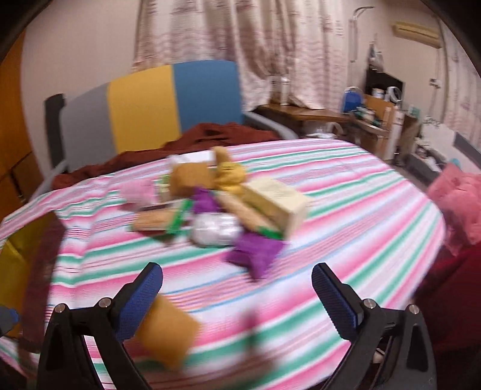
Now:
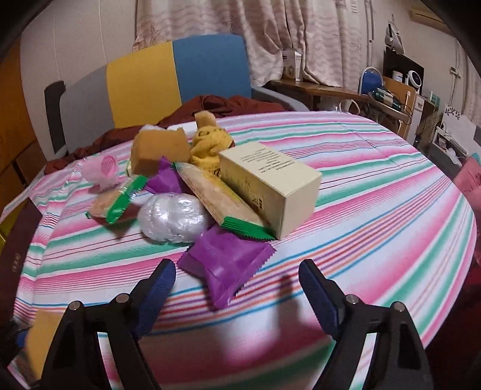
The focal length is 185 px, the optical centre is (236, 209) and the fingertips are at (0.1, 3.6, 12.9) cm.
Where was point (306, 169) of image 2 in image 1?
[301, 195]
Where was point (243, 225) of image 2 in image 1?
[268, 230]
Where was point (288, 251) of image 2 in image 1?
[292, 246]
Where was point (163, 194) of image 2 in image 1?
[205, 212]
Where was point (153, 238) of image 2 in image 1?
[204, 243]
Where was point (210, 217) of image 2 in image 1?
[244, 227]
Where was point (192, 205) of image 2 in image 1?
[231, 220]
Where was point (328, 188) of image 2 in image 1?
[313, 205]
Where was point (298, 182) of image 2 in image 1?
[296, 204]
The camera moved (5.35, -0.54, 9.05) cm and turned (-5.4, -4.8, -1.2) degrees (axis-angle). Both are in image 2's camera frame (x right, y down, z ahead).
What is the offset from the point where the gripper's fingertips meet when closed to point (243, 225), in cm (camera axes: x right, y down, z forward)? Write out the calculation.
Match in image 1: (268, 230)
Lens distortion: small
Corrected for the turn = (268, 230) rotated by (5.4, 4.8, 1.2) degrees = (284, 214)
Shift in x = 284 - 243 = 41 px
Pixels from centre = 284 - 236 = 48 px
Depth = (focal length * move right - pixels from centre * move ahead) / shift = (185 * 5.35 - 48 * 9.05) / 41 = (989.75 - 434.4) / 41 = 555.35 / 41 = 13.5 cm
Right of the camera = (x - centre x) * depth / focal length = (243 - 236) * 13.5 / 185 = 0.5 cm
Down from the camera = (y - centre y) * depth / focal length = (225 - 209) * 13.5 / 185 = 1.2 cm
Offset = (right, down, depth) - fingertips = (0.5, 1.2, 13.5) - (0.1, 3.6, 12.9) = (0.4, -2.4, 0.6) cm
Between the fingers? no
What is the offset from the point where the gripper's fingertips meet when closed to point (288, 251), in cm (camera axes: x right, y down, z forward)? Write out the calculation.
Match in image 1: (292, 246)
Lens distortion: too large to triangulate
Depth: about 15.3 cm
Right of the camera: about 4.5 cm
Down from the camera: about 3.7 cm
Offset = (right, down, depth) - fingertips = (4.5, 3.7, 15.3) - (0.1, 3.6, 12.9) = (4.4, 0.1, 2.4) cm
Between the fingers? no
